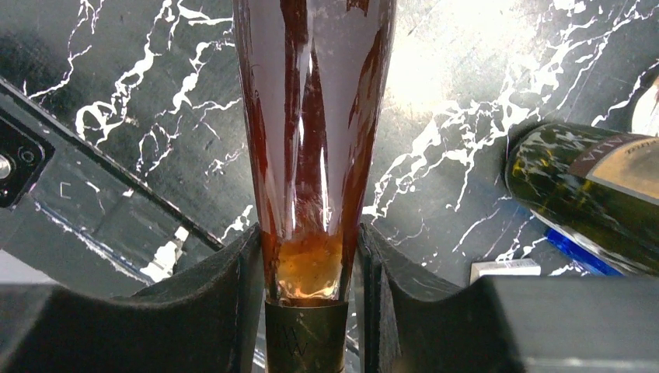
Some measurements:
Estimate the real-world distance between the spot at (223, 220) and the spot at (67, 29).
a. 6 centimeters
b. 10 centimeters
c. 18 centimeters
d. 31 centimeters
c
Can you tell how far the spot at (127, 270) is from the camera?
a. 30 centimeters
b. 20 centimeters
a
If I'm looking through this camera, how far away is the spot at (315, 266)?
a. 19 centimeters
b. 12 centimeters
b
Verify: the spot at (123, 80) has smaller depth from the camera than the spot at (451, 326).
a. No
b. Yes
a
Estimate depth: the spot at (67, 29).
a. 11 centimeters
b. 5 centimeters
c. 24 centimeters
c
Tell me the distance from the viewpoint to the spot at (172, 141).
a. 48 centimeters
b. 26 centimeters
b
